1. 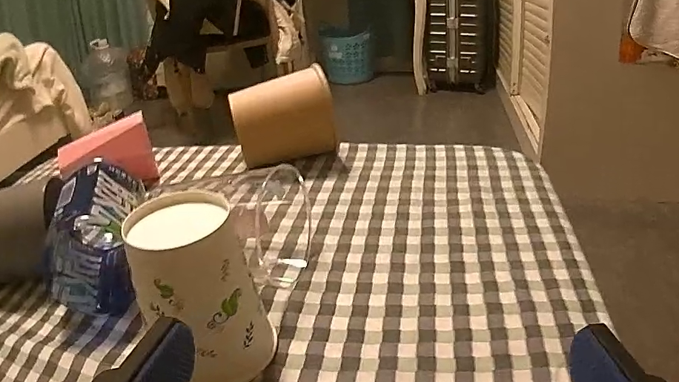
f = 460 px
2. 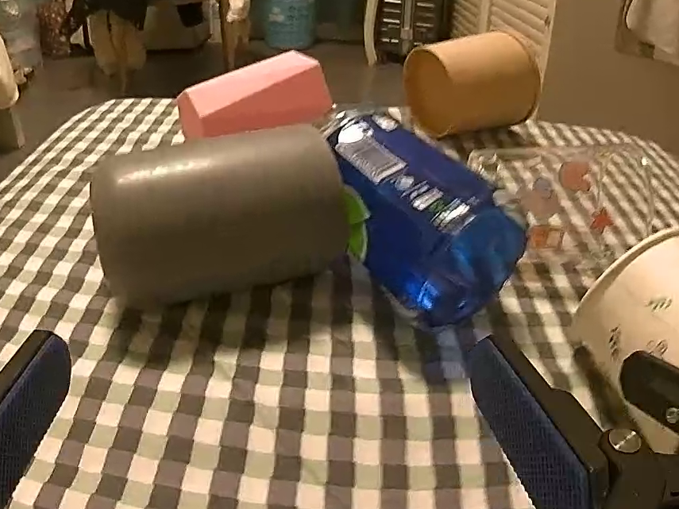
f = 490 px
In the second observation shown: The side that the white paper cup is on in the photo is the right.
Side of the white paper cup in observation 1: left.
